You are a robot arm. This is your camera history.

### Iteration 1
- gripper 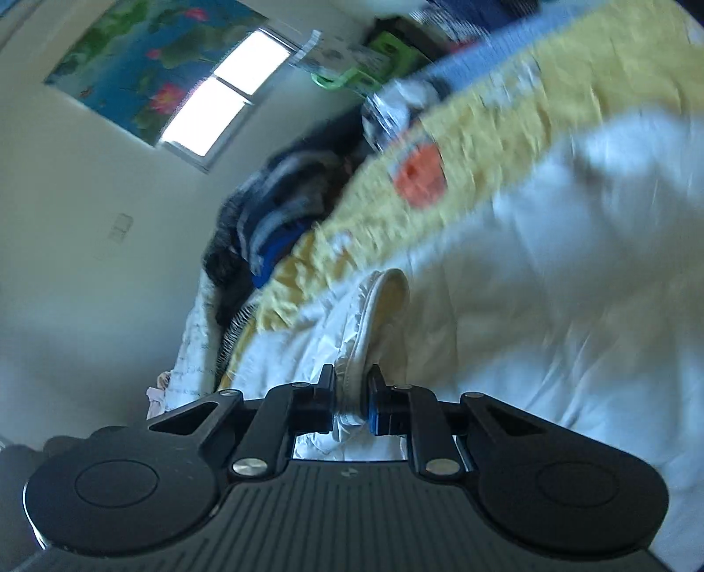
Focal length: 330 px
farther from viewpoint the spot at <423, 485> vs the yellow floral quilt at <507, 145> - the yellow floral quilt at <507, 145>
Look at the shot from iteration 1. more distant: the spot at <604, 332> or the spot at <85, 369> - the spot at <85, 369>

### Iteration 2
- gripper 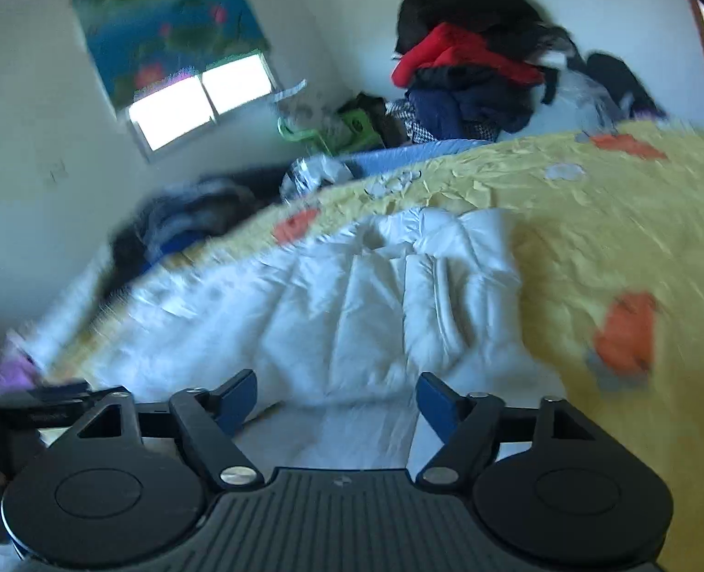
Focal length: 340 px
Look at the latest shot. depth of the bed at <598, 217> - 0.274 m
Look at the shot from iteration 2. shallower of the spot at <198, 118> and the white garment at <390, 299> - the white garment at <390, 299>

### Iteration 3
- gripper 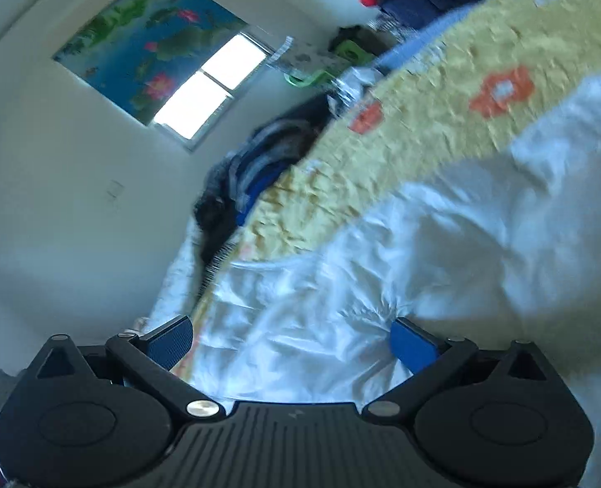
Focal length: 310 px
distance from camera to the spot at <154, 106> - 1.995 m
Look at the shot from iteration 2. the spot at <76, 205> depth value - 1.580 m

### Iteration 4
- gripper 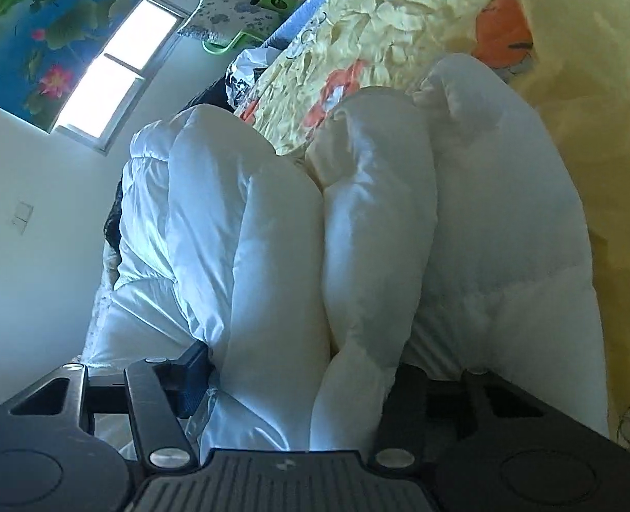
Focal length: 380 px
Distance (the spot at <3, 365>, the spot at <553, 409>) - 2.745 m
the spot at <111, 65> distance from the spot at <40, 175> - 0.862 m
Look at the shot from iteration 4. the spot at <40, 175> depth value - 1.862 m
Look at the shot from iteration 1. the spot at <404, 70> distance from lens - 1.727 m

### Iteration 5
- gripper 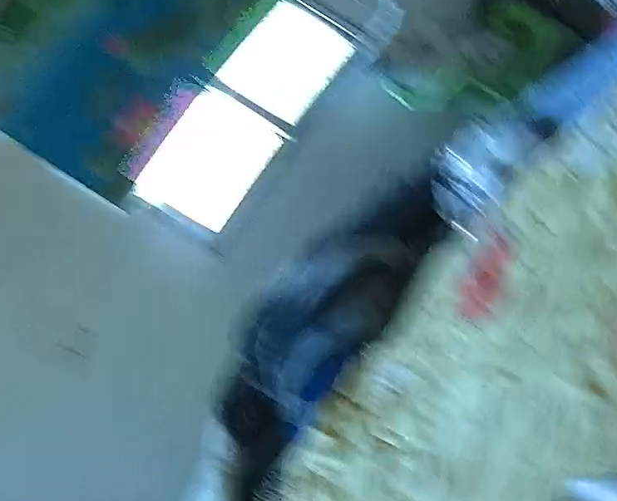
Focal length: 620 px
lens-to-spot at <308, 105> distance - 2.601 m
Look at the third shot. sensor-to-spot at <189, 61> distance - 2.058 m
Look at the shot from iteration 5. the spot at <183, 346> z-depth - 2.320 m
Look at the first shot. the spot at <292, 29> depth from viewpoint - 1.849 m
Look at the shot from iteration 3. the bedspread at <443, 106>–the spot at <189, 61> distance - 2.395 m
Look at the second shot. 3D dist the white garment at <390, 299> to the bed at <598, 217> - 0.237 m
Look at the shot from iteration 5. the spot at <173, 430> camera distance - 2.248 m
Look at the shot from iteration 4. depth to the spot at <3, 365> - 1.777 m
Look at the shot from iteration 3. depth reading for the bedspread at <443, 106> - 0.359 m
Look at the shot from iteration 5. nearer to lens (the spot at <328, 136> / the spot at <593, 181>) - the spot at <593, 181>
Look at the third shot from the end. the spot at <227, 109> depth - 2.229 m
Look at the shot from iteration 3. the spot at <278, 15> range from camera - 2.294 m
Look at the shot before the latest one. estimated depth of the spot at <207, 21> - 1.960 m
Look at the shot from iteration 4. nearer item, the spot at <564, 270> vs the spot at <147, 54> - the spot at <564, 270>
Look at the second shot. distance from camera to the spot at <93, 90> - 1.464 m
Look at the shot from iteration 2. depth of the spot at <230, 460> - 0.060 m
